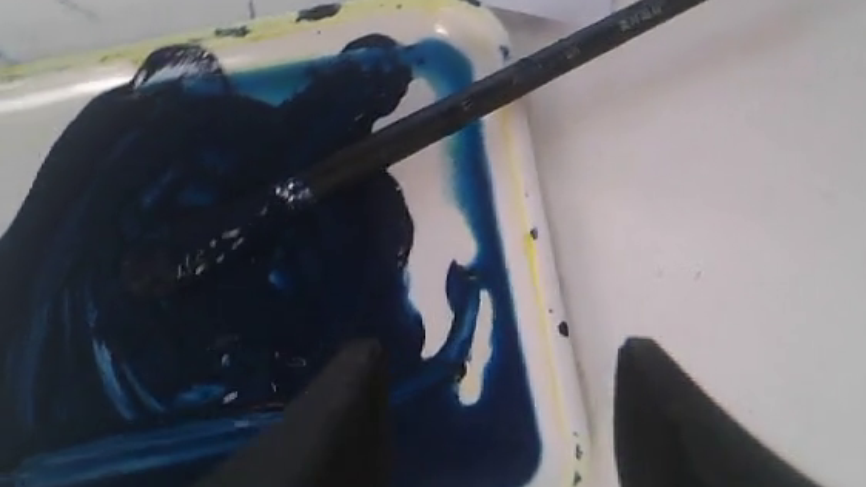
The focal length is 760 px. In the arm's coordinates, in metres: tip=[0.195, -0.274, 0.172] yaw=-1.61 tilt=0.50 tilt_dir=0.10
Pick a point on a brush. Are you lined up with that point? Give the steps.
Brush: at (234, 228)
Spot straight below the gripper: (529, 337)
Error right in the picture ≈ -0.108 m
Error up in the picture ≈ 0.040 m
Picture right, in the arm's axes = (cos(yaw), sin(yaw)) = (cos(-1.61), sin(-1.61)) = (-0.039, -0.999)
Picture up, in the arm's axes = (-sin(yaw), cos(yaw)) = (0.999, -0.039)
Move = error right × picture right + error up × picture up = -0.108 × (-0.039, -0.999) + 0.040 × (0.999, -0.039) = (0.044, 0.106) m
Target = tip + move = (0.195, -0.274) + (0.044, 0.106) = (0.239, -0.168) m
Length of the move = √(0.044² + 0.106²) = 0.115 m
Lined up (within 0.02 m)? 0.115 ≥ 0.02, so no
